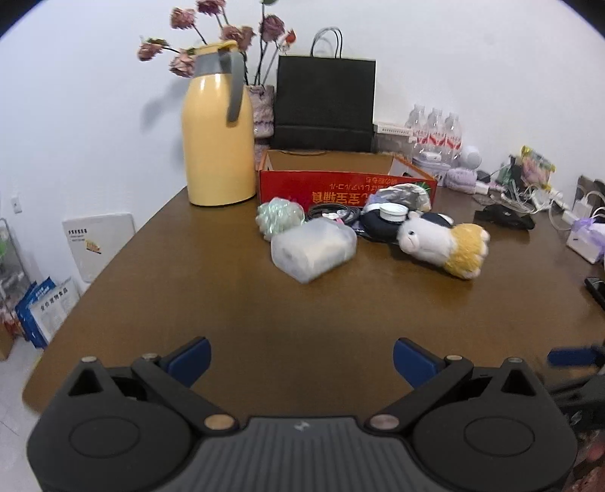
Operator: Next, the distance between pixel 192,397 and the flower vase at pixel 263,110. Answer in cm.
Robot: 72.0 cm
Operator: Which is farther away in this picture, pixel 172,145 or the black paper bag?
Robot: pixel 172,145
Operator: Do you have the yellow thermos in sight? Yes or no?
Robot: yes
